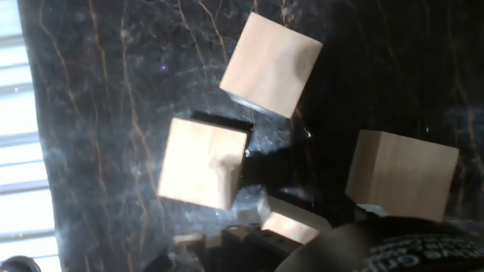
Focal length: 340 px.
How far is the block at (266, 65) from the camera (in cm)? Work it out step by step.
Actual span ~ 5.7 cm
Opposite edges: (234, 52), (304, 82)
Apparent span = sqrt((304 - 234)**2 + (82 - 52)**2) = 76 px
Depth = focal length * actual span / apparent span = 340 * 5.7 / 76 = 25.5 cm
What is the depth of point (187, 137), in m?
0.256
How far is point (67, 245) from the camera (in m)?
0.323
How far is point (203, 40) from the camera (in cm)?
31.1
